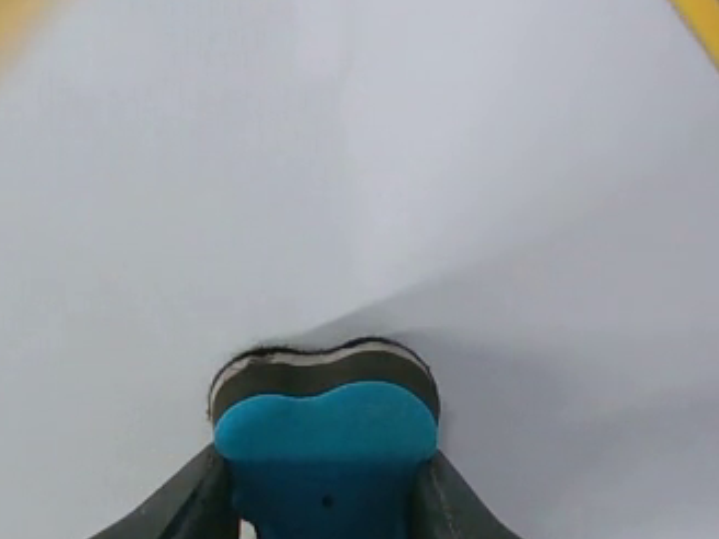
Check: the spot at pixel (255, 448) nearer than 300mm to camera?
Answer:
yep
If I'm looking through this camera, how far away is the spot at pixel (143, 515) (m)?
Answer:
It's 0.107m away.
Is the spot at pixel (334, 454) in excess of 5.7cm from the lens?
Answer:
yep
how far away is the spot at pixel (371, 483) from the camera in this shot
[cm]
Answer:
Maybe 12.7cm.
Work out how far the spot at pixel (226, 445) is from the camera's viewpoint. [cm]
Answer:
Maybe 12.3cm.
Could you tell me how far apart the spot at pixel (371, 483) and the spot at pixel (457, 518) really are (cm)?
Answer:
About 2.4cm apart.
